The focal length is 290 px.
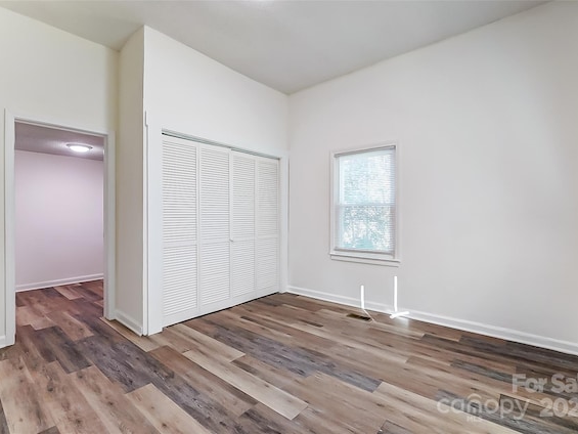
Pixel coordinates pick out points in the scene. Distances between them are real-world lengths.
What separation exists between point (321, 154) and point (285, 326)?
2353mm

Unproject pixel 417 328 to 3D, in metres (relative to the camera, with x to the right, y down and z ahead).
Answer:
(1.37, 1.18, 3.04)

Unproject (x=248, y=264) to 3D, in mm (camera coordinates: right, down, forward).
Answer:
(-574, 669, 4034)

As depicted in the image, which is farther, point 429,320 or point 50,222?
point 50,222

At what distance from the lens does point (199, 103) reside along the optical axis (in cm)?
336

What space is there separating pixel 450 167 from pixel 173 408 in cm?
323

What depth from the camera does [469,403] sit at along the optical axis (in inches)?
71.8

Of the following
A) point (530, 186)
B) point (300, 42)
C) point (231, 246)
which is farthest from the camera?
point (231, 246)

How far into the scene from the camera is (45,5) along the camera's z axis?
8.58 feet

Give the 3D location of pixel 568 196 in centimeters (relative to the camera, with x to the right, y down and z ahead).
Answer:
(239, -18, 245)

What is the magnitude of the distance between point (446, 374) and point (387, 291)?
135 centimetres

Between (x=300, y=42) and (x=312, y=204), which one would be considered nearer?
(x=300, y=42)

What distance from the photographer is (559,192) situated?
8.17ft

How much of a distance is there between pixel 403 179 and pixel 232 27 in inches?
96.3

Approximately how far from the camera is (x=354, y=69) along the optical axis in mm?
3695

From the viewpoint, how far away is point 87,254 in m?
5.61

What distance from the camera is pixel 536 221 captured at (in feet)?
8.50

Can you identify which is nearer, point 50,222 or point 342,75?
point 342,75

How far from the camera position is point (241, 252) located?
12.9 feet

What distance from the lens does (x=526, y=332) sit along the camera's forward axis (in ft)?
8.65

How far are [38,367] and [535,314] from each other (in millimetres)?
4237

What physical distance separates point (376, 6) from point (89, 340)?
162 inches

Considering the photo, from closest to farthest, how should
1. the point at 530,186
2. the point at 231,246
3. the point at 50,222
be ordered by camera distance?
the point at 530,186 < the point at 231,246 < the point at 50,222
